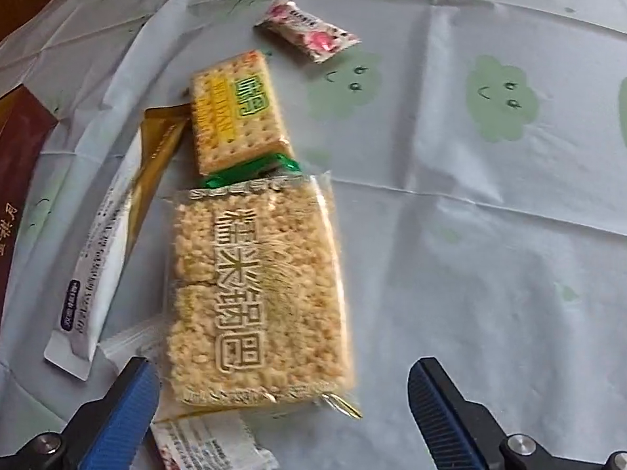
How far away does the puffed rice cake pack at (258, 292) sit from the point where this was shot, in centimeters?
16
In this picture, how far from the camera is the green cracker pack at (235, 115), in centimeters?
21
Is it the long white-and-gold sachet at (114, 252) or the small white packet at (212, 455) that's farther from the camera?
long white-and-gold sachet
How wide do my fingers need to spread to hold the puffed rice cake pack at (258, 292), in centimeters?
7
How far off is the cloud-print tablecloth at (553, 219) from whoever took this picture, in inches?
6
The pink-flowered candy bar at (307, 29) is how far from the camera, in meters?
0.23
